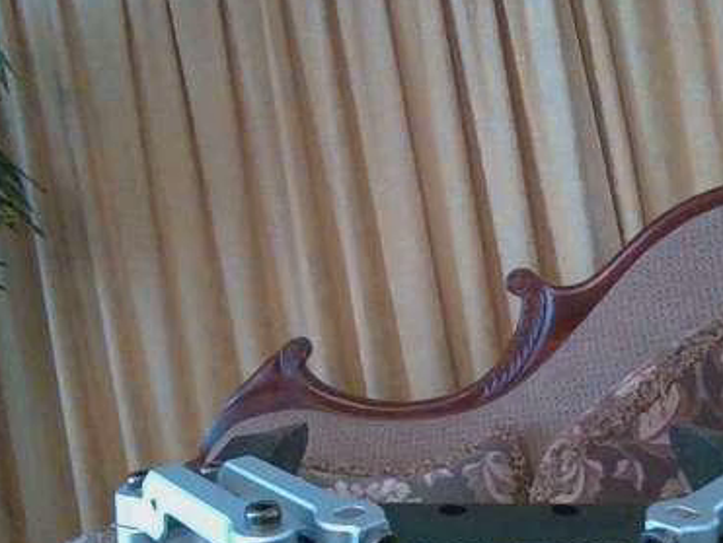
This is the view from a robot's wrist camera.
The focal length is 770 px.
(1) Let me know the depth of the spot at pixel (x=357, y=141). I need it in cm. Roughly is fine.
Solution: 231 cm.
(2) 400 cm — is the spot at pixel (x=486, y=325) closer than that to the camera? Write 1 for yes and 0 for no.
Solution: 1
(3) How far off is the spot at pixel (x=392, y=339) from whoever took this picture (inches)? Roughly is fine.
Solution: 92 in.
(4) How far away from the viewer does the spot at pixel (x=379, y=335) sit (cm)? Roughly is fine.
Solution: 233 cm.
